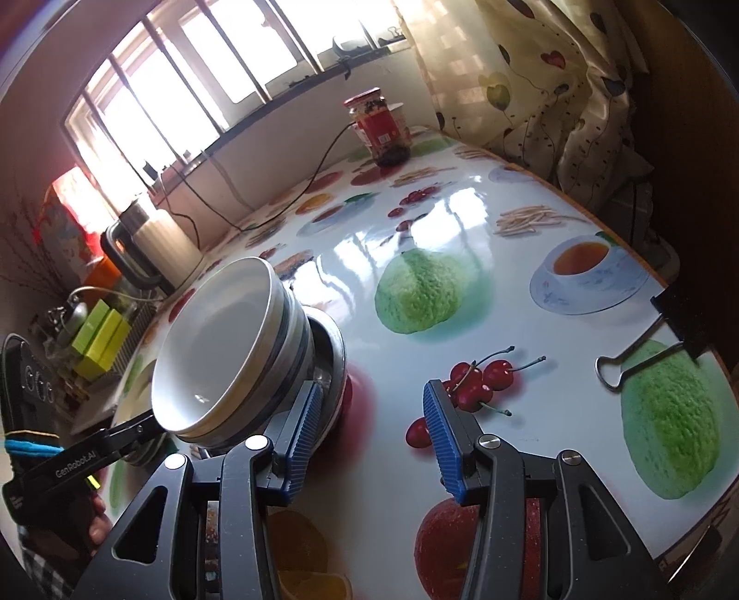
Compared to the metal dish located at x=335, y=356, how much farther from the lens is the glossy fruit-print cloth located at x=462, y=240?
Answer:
I'd say 7.3 cm.
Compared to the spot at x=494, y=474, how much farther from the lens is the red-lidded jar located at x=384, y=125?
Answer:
I'd say 31.5 cm.
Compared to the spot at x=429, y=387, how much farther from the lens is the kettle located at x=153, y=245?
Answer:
I'd say 34.2 cm.
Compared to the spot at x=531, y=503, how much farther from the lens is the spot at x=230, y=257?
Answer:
I'd say 40.6 cm.
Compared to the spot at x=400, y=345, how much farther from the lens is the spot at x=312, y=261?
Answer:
I'd say 13.1 cm.
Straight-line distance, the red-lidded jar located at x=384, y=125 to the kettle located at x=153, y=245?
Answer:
I get 50.2 cm.
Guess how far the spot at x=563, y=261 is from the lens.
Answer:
The camera is 16.4 cm from the spot at x=563, y=261.
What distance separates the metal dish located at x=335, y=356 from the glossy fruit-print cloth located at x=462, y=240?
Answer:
Close to 14.9 cm.
